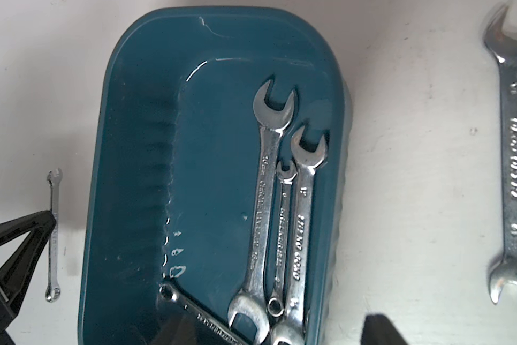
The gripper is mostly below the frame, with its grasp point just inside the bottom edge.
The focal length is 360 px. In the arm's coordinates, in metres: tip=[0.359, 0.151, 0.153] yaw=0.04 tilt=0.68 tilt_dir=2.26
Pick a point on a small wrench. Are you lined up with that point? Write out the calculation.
Small wrench: pixel (289, 332)
Where the gripper would land, going straight down: (375, 231)
Offset right in the image ≈ -0.056 m
Offset up in the image ≈ -0.066 m
Image right, in the arm's axes = (cos(yaw), sin(yaw)) = (cos(0.04), sin(0.04)) = (0.999, 0.040)
Image up, in the arm's axes = (-sin(yaw), cos(yaw)) = (-0.040, 0.999)
Move = offset right * image right + offset up * image up = -0.056 * (0.999, 0.040) + (-0.066) * (-0.040, 0.999) = (-0.053, -0.068) m
New position = tip + move = (0.359, 0.151) + (-0.053, -0.068) = (0.306, 0.083) m
Length of the move = sqrt((-0.053)^2 + (-0.068)^2) = 0.086 m
Lined up (within 0.02 m)? 0.086 >= 0.02, so no
